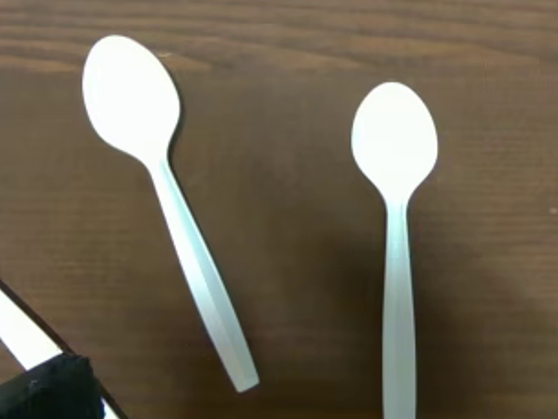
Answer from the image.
Tell me how far into the scene point <454, 205> sits, measured from the camera. Answer in a sentence.
The estimated depth of point <454, 205> from the camera is 23.9 cm.
Depth-wise, point <388, 337> or point <211, 63>: which comes first? Answer in a sentence.
Comparing how far point <388, 337> and point <211, 63> are from the camera, the nearer is point <388, 337>.
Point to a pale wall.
The camera can't see the pale wall from here.
Where in the image do you see any spoons, and how far from the camera (in cm)?
<396, 143>, 25.3 cm
